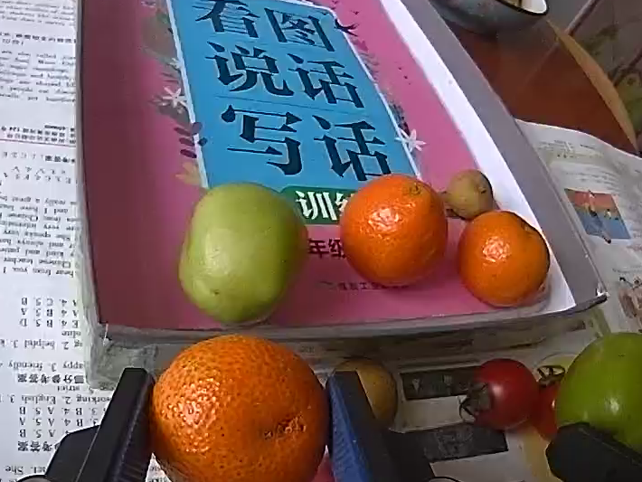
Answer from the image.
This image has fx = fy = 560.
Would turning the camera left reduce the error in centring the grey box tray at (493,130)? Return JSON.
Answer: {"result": "no"}
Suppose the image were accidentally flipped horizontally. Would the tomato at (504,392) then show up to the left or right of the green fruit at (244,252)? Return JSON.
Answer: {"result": "left"}
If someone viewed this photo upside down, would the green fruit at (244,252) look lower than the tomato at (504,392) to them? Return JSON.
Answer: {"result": "yes"}
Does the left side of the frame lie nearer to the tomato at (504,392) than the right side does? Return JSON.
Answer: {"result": "no"}
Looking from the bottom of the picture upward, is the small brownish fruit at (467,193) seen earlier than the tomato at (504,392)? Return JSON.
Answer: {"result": "no"}
